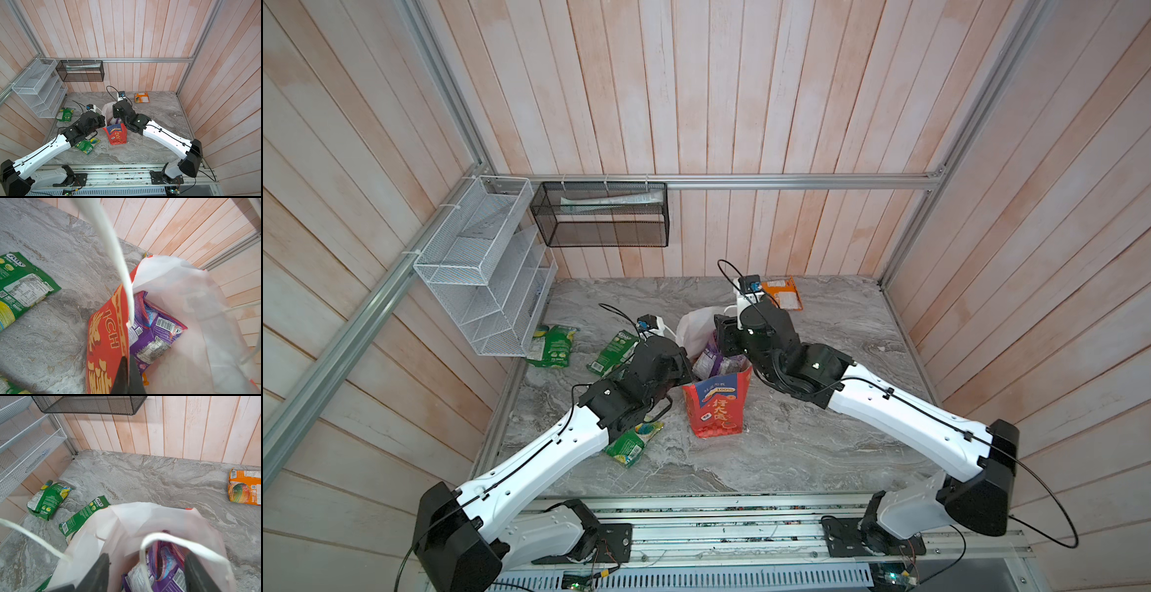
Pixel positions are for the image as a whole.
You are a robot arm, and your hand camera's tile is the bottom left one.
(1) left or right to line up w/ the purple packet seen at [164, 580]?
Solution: right
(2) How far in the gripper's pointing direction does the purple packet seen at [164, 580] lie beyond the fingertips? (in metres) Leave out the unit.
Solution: 0.068
